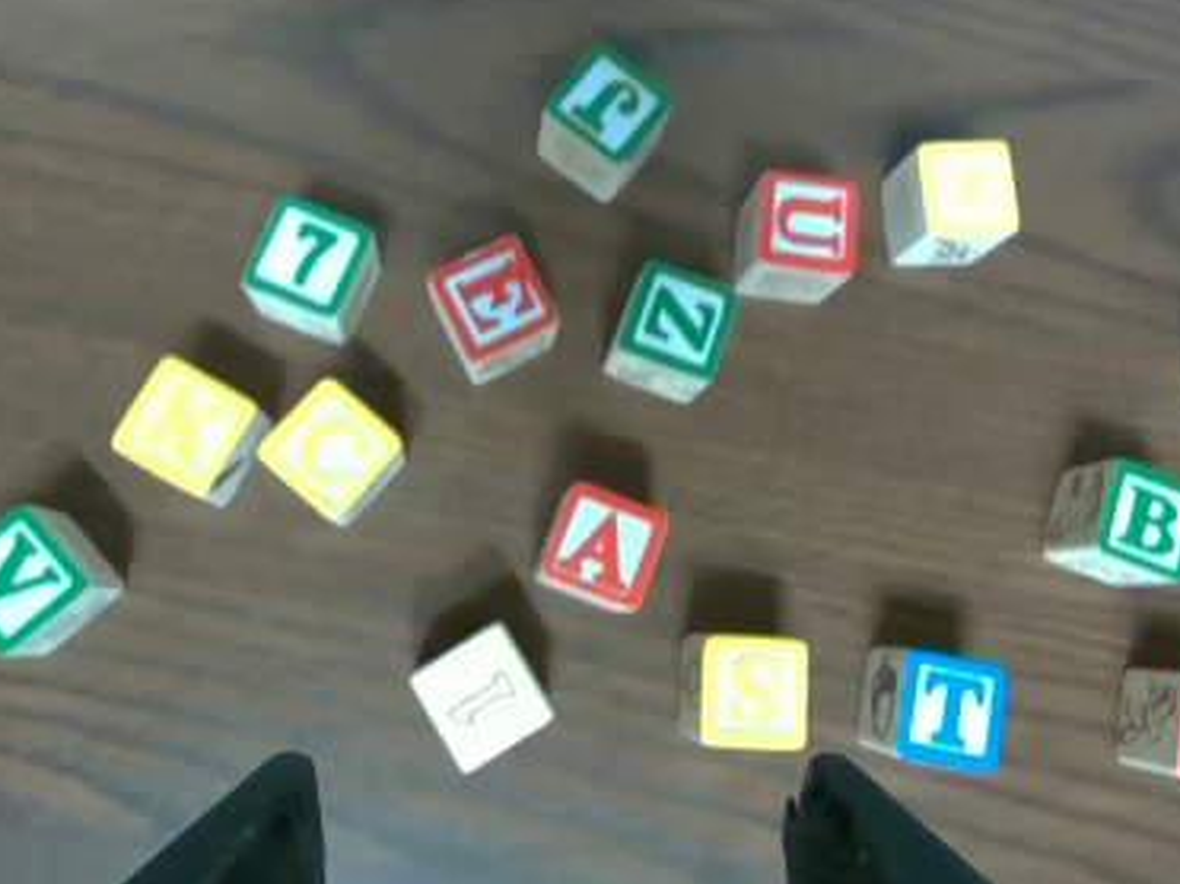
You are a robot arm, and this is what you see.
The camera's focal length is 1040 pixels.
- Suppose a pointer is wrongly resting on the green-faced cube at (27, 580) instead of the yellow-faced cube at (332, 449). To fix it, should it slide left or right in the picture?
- Right.
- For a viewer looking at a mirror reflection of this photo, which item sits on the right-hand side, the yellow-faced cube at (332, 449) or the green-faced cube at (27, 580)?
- The green-faced cube.
